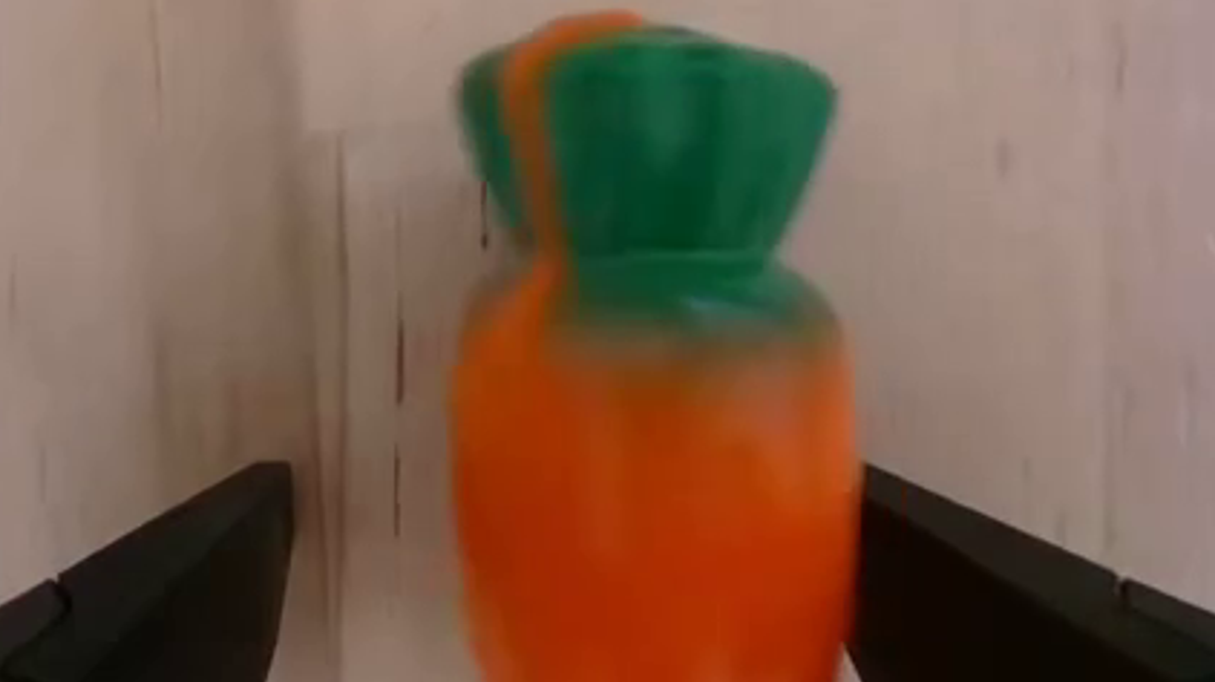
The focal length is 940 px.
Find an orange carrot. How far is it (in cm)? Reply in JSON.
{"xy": [652, 476], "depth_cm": 7.5}
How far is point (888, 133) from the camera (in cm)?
10.3
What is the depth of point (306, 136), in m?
0.103
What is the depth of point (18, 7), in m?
0.103
